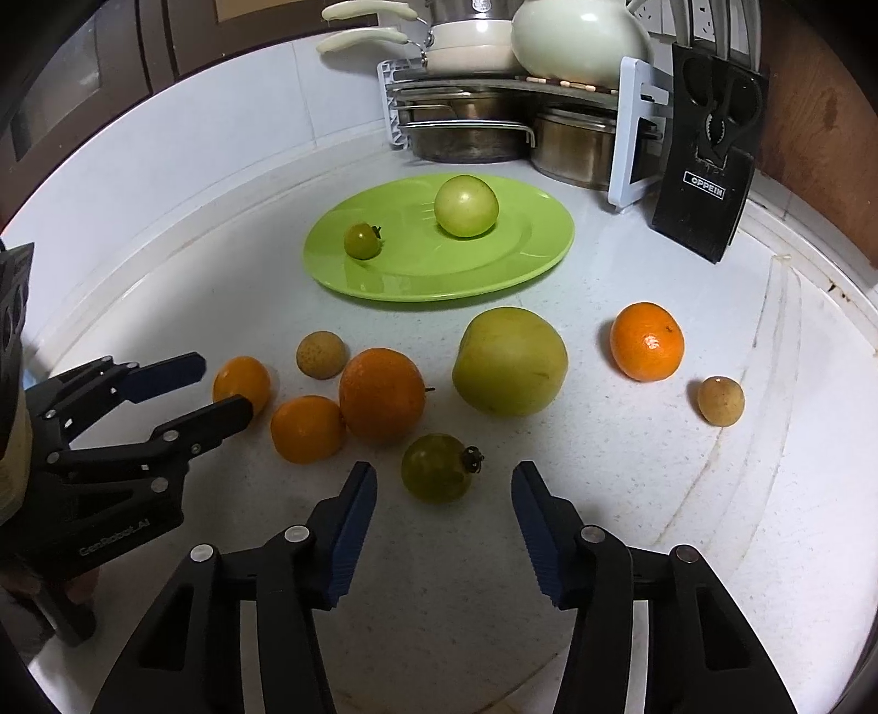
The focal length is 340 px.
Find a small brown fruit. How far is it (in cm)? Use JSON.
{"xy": [321, 355], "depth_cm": 16.8}
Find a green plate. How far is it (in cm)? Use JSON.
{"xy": [422, 263], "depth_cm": 23.5}
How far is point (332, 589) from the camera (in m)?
0.061
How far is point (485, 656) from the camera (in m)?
0.094
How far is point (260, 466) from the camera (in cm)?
15.1
